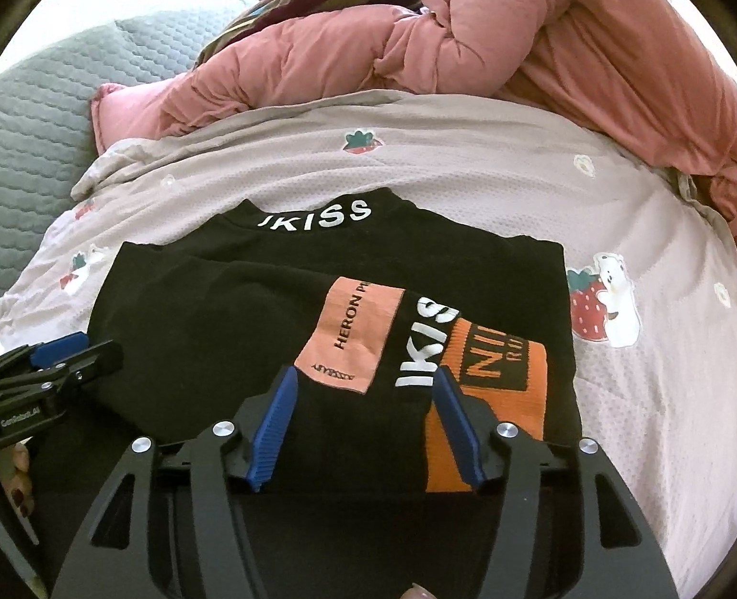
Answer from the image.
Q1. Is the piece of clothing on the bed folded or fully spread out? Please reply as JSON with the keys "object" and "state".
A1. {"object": "piece of clothing", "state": "folded"}

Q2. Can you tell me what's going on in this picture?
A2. A dark garment with white lettering and orange patches lies on a bed with strawberry-patterned bedding, with black and blue gripper jaws reaching in around it.

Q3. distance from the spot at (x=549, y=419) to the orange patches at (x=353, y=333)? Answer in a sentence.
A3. It's about 11.2 centimeters.

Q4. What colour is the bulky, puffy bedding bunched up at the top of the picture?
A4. It is pink.

